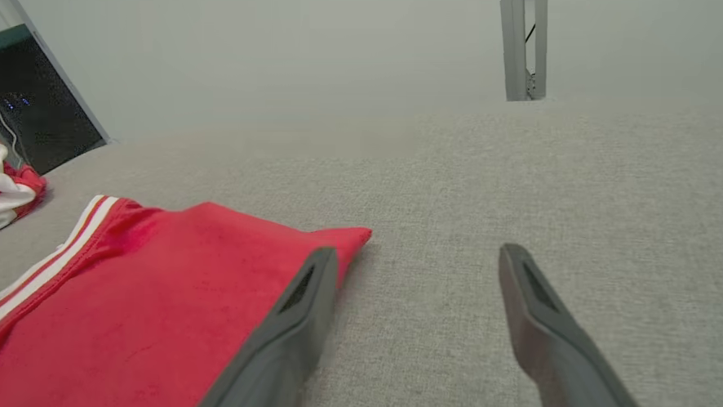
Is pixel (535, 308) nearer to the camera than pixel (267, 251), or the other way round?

pixel (535, 308)

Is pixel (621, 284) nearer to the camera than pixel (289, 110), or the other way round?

pixel (621, 284)

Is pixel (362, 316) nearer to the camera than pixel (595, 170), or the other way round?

pixel (362, 316)

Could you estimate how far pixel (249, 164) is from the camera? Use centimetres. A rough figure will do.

41

